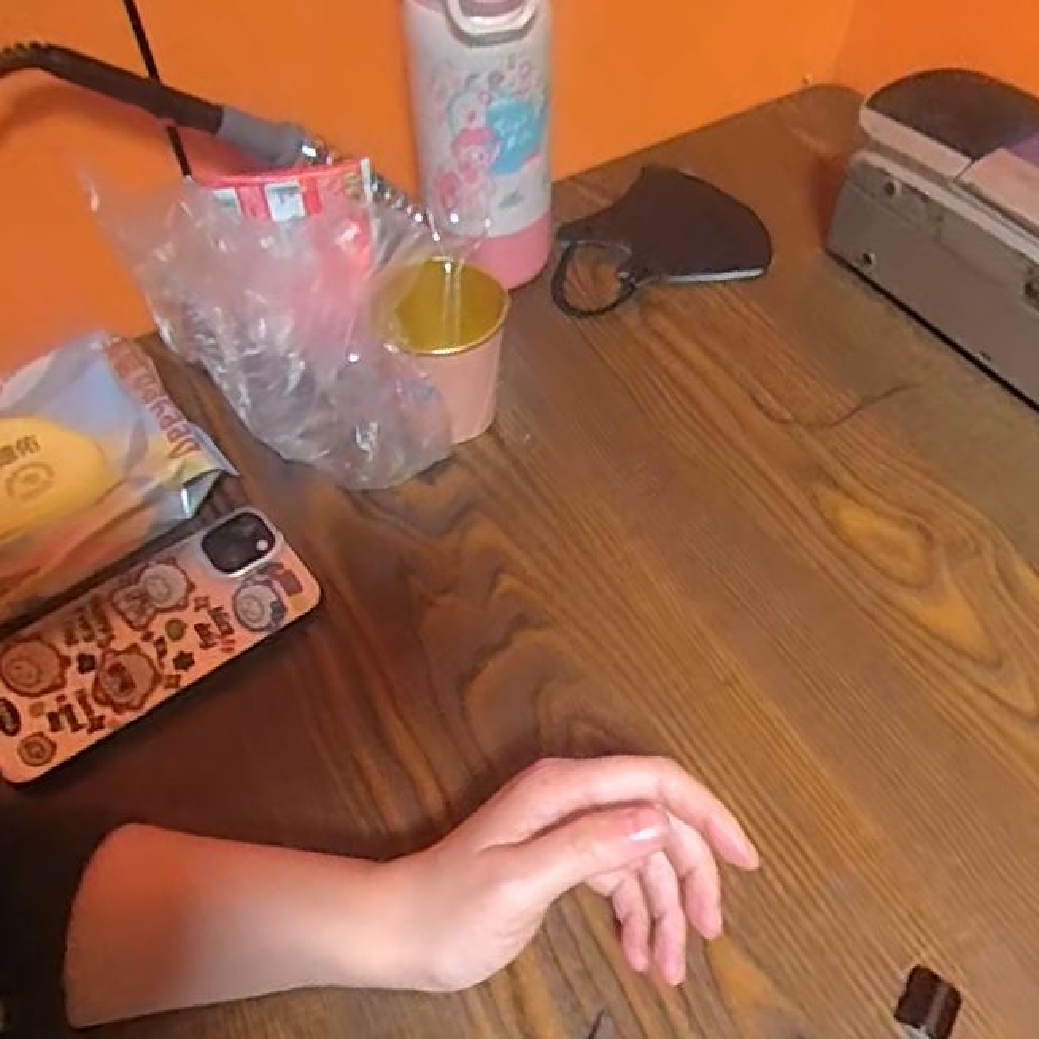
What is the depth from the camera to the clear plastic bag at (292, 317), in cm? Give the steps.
Edges: (193, 181), (364, 491)
True size across the view ≈ 18.1 cm
Size in pixels = √((364 − 193)² + (491 − 181)²) = 354 px
Focal length ≈ 920 px
Distance = focal length × true size / size in pixels = 920 × 18.1 / 354 = 47.0 cm
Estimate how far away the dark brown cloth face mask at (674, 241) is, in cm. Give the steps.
Edges: (550, 285), (769, 232)
True size across the view ≈ 13.8 cm
Size in pixels = √((769 − 550)² + (285 − 232)²) = 225 px
Distance = focal length × true size / size in pixels = 920 × 13.8 / 225 = 56.4 cm
